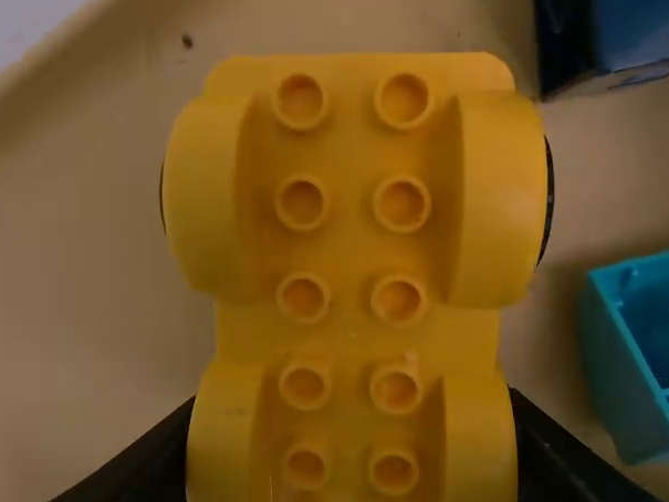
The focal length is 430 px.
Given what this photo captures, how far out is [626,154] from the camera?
8.5 cm

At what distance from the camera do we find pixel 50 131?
0.10 meters

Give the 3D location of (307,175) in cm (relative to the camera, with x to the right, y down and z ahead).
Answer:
(-0.4, -1.1, 6.5)

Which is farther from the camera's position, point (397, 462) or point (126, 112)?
point (126, 112)

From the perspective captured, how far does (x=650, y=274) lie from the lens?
73mm

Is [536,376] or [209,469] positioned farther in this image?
[536,376]

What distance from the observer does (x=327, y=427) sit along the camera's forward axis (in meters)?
0.07

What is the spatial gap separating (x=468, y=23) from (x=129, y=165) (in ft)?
0.26

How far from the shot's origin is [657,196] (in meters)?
0.09

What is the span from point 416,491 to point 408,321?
0.03 meters

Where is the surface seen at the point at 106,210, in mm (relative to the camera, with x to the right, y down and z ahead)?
(-53, -9, 103)

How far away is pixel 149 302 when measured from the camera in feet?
0.35

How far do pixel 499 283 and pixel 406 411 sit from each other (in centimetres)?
2.6

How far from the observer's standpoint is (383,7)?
8.6 cm

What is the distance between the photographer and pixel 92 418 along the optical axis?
115mm

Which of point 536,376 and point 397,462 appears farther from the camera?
point 536,376

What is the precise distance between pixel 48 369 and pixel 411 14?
122mm
